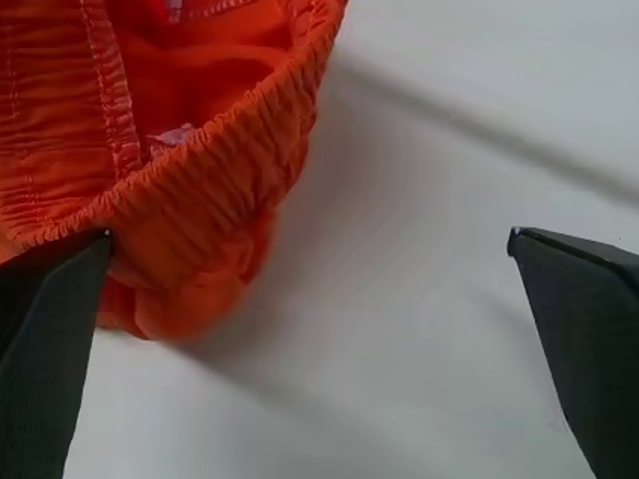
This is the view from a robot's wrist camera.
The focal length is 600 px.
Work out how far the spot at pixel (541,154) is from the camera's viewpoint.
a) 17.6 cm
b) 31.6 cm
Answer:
a
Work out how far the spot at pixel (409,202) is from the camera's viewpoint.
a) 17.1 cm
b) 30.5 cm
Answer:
a
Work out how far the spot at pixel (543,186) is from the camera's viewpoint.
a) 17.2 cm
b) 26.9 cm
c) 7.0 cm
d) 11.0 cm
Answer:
a
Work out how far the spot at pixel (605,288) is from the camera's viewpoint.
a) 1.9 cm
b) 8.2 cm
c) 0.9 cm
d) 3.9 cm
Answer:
b
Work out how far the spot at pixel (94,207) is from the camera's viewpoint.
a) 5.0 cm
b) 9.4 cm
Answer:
b
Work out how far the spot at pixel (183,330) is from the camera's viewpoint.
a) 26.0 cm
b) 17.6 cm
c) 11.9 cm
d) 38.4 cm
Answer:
c
